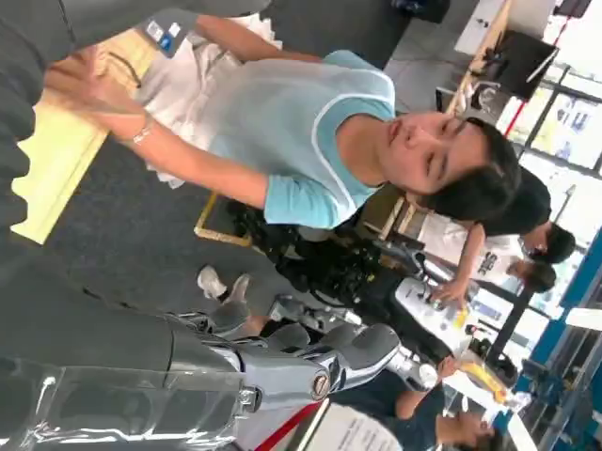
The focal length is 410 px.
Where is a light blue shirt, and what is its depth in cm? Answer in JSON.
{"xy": [289, 101], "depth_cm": 93.6}
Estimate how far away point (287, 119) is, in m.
0.933
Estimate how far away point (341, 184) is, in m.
0.914
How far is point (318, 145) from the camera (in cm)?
90.5
